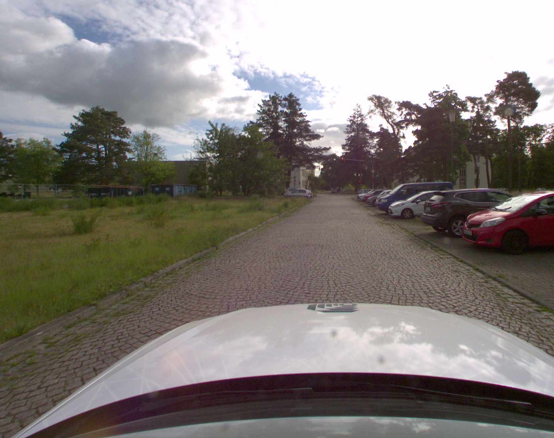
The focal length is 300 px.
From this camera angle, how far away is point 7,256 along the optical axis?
8.36 m

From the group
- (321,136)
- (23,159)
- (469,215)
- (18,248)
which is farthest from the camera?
(23,159)

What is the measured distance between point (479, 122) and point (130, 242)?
225 ft

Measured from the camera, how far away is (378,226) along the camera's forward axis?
41.6 feet

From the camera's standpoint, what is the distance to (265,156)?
4127 cm

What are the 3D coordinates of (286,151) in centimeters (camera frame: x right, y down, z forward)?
(232, -1303, 5911)

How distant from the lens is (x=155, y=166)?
2817 inches

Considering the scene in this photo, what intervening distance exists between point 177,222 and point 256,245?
677 cm

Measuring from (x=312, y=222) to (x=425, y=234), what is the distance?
5521 mm

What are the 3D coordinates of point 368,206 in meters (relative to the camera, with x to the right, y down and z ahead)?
(8.93, -1.19, 28.18)

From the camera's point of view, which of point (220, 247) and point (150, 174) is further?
point (150, 174)

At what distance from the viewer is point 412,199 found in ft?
50.6

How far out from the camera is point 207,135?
139 ft

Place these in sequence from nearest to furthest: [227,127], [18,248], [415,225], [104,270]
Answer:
[104,270] < [18,248] < [415,225] < [227,127]

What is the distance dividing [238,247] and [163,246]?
1.92 metres

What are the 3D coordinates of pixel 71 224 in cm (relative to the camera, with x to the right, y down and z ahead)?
(-833, 12, 1445)

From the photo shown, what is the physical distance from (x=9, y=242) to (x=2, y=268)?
3.60m

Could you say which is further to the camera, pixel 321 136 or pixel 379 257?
pixel 321 136

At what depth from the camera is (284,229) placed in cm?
1234

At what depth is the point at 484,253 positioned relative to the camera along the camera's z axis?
6.92m

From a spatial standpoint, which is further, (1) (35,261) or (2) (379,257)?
(1) (35,261)

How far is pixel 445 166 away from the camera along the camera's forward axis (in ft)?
160

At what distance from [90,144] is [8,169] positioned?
25986 millimetres
